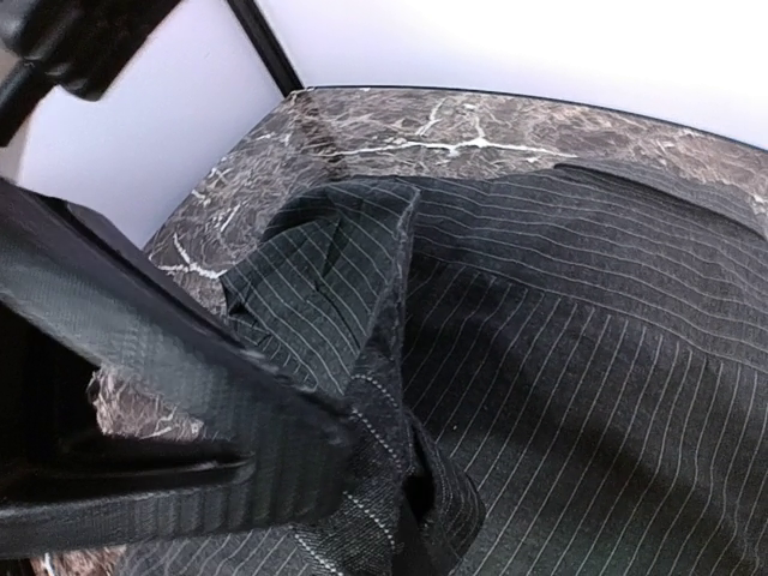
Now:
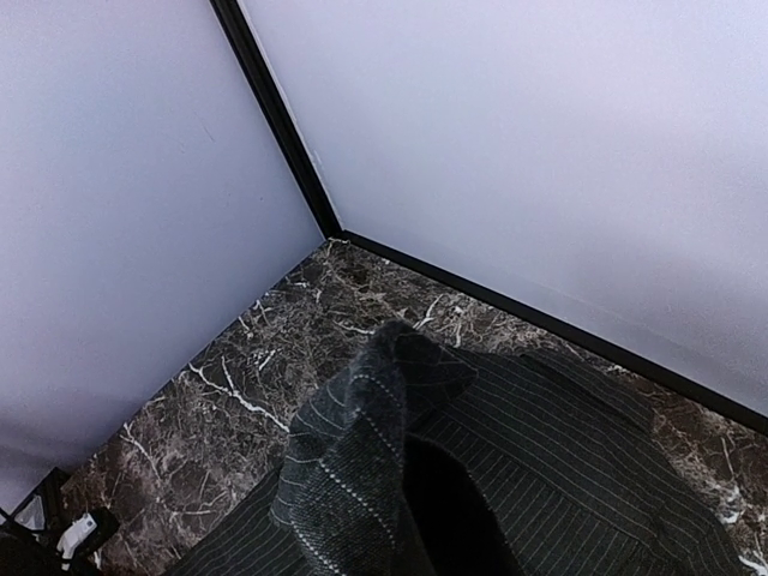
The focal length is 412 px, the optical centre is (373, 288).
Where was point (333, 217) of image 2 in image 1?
[293, 76]
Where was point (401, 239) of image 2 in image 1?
[379, 64]
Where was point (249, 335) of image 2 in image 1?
[205, 202]
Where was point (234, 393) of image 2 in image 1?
[191, 266]
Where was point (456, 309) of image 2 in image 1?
[467, 106]
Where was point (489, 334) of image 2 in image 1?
[518, 119]
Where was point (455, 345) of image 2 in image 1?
[476, 138]
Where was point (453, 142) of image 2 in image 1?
out of view
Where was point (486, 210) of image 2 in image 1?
out of view
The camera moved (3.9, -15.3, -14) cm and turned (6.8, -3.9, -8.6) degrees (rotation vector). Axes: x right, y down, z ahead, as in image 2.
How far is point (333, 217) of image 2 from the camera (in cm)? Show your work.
Match in image 1: (293, 76)
Lens distortion: too large to triangulate
Depth ≈ 78.7 cm
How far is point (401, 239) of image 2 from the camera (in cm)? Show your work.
Match in image 1: (379, 64)
Lens distortion: too large to triangulate
Depth ≈ 66.3 cm
